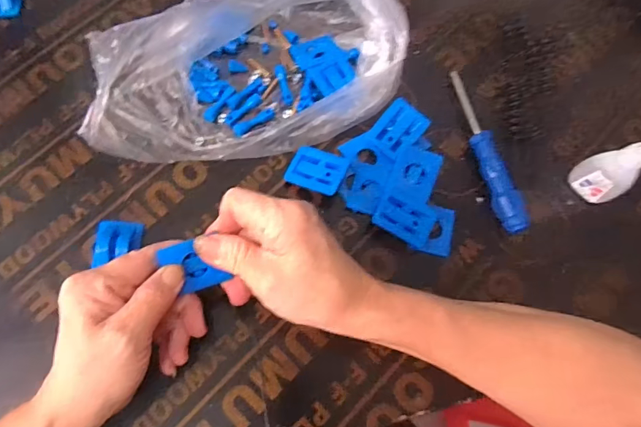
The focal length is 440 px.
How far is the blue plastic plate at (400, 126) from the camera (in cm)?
36.9
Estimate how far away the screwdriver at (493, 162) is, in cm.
37.1
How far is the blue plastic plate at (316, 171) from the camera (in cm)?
36.4
